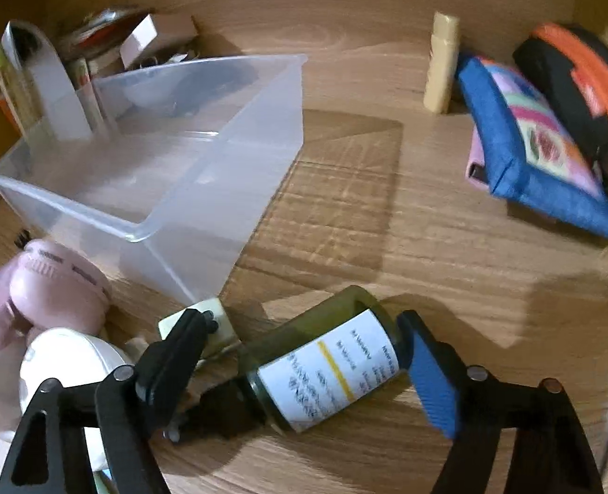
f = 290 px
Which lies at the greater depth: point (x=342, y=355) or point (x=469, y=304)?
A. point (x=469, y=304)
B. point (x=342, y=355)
A. point (x=469, y=304)
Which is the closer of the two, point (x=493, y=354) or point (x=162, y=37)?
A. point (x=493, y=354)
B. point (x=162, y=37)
A. point (x=493, y=354)
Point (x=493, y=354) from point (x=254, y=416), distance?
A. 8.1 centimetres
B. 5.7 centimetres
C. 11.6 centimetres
C. 11.6 centimetres
